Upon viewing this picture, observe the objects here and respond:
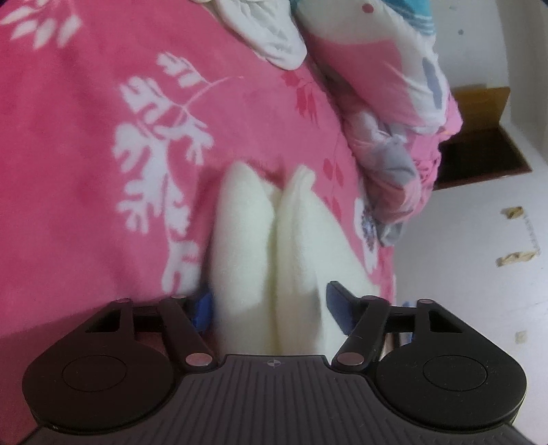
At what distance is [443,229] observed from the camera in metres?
1.75

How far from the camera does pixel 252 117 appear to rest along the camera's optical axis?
226mm

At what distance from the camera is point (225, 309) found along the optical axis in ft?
0.40

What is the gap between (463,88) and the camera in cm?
168.1

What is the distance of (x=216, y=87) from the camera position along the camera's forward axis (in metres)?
0.18

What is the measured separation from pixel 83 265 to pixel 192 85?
139mm

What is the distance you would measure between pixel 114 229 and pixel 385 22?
0.50 metres

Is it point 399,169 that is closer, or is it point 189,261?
point 189,261

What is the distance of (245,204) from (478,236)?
83.25 inches

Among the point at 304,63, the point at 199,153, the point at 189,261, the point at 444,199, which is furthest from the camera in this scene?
the point at 444,199

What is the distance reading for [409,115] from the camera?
519 millimetres

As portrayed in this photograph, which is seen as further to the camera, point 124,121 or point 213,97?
point 213,97

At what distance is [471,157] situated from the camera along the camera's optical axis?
6.407 ft

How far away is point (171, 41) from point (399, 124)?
590 mm

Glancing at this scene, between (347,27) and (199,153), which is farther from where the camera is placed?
(347,27)

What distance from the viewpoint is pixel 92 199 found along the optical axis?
8.8cm

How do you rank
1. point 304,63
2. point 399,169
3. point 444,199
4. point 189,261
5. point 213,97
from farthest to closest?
1. point 444,199
2. point 399,169
3. point 304,63
4. point 213,97
5. point 189,261

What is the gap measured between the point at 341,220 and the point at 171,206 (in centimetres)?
36.9

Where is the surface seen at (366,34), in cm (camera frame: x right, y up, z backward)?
(16.6, 35.1, -35.1)

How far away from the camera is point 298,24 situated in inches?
15.53

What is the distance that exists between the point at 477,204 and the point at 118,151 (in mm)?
2372

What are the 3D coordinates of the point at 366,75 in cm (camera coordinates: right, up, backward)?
(18.8, 31.1, -44.1)

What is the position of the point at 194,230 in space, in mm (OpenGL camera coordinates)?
(-46, -2, -141)
